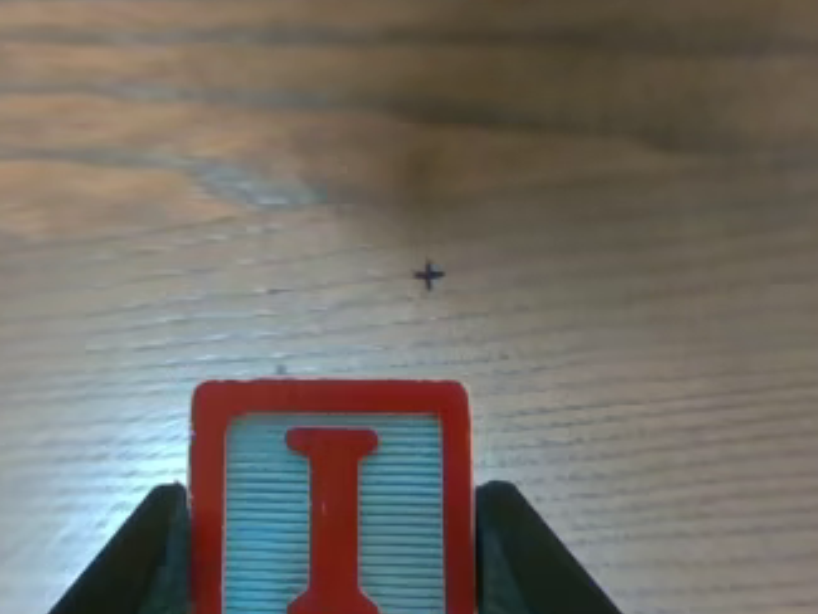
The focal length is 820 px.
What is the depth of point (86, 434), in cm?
18.4
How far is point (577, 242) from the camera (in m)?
0.169
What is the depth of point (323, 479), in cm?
8.2
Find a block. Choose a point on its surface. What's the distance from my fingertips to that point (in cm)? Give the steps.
Where the fingertips would meet: pixel (318, 550), depth ~ 9.5 cm
Block: pixel (330, 456), depth ~ 8.2 cm
Ahead = object depth - fingertip depth = 8.2 - 9.5 = -1.3 cm
Right of the fingertips ~ 0.1 cm
Down from the fingertips ~ -1.4 cm
Straight-line distance = sqrt(ahead**2 + right**2 + down**2) = sqrt((-1.3)**2 + 0.1**2 + (-1.4)**2) = 1.9 cm
